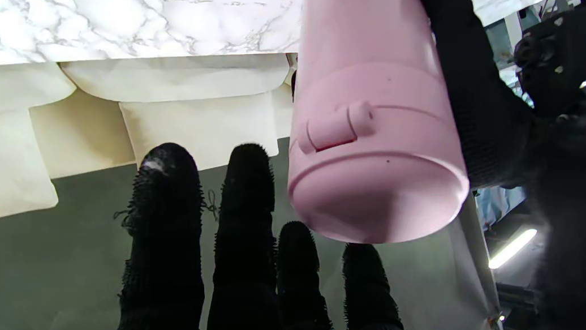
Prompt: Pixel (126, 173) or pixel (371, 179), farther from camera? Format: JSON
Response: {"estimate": "pixel (126, 173)"}

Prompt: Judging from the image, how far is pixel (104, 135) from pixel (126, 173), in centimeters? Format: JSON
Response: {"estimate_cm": 7.2}

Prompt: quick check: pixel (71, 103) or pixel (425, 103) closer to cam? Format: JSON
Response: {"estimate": "pixel (425, 103)"}

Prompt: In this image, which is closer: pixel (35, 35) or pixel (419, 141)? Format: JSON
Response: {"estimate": "pixel (419, 141)"}

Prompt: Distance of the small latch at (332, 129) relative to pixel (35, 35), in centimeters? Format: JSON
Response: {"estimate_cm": 38.2}

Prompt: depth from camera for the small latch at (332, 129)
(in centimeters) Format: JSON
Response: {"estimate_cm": 8.3}

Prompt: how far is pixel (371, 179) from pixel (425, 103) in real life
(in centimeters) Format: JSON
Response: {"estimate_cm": 2.6}

